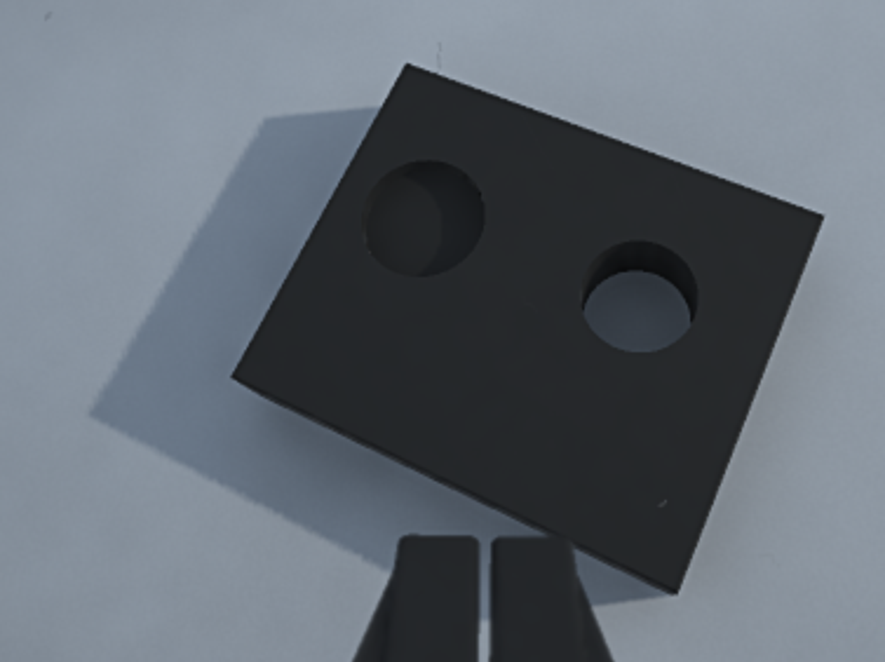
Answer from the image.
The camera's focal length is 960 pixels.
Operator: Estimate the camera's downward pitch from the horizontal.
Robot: 72°
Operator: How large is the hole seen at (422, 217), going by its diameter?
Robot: 2 centimetres
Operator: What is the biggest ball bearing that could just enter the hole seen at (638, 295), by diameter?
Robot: 2 centimetres
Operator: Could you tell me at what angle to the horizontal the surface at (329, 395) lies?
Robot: 0°
